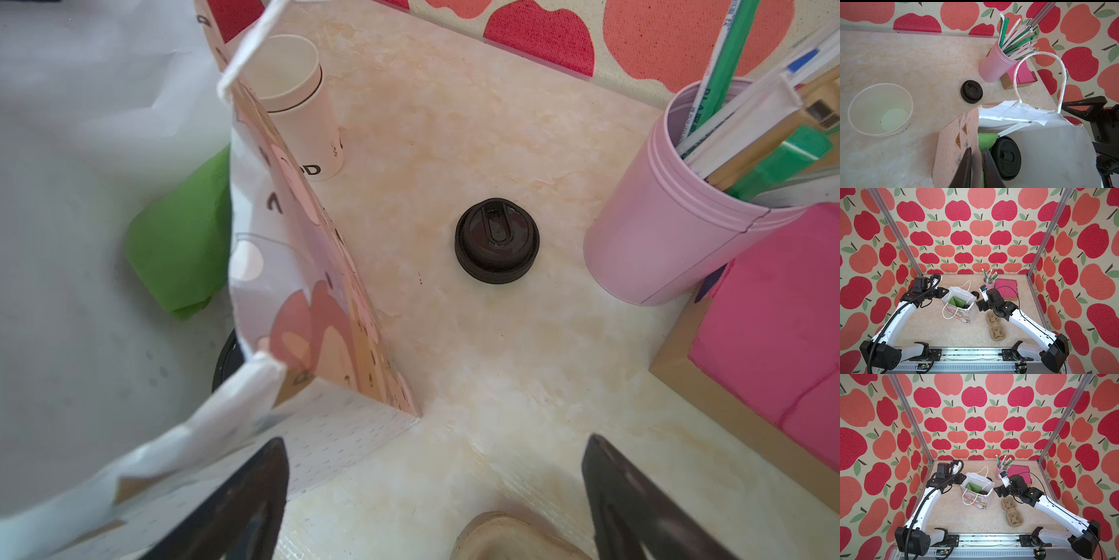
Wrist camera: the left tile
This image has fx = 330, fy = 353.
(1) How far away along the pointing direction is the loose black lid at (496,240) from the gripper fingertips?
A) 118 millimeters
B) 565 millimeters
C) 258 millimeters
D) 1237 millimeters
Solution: C)
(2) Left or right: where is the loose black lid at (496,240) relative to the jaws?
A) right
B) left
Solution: A)
